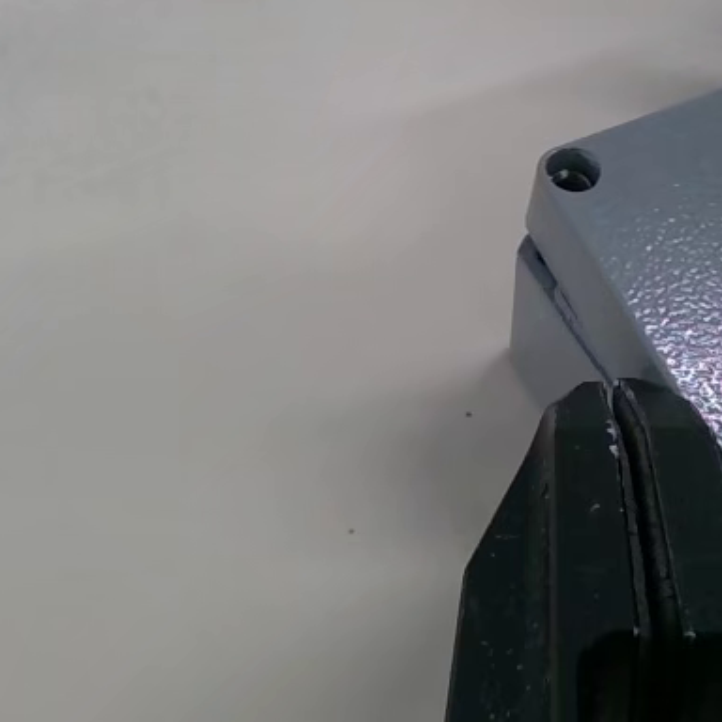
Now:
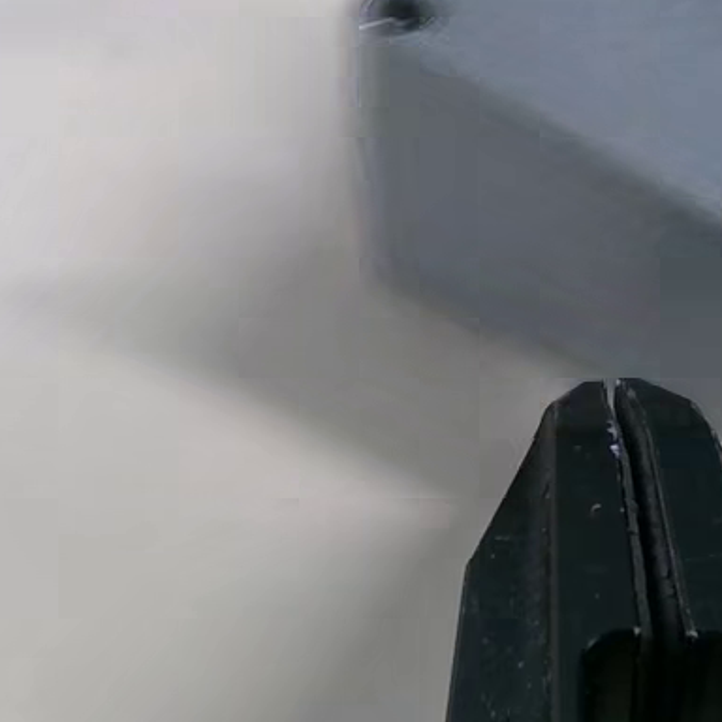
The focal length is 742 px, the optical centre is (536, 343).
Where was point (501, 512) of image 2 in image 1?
on the gripper
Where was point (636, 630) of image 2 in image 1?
on the gripper
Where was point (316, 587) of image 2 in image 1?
out of view
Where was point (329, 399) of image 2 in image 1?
hidden
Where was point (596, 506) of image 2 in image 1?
on the gripper
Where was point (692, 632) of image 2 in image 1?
on the gripper
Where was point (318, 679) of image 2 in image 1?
out of view
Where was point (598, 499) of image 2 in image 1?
on the gripper
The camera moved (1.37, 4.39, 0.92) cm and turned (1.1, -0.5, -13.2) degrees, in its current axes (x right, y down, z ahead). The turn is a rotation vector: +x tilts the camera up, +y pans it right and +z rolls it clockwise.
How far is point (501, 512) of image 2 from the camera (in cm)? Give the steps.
Same point in image 1: it moves with the camera, so can't triangulate
Depth by eye ≈ 6.9 cm
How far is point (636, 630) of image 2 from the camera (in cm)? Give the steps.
Same point in image 1: it moves with the camera, so can't triangulate
Depth by eye ≈ 5.6 cm
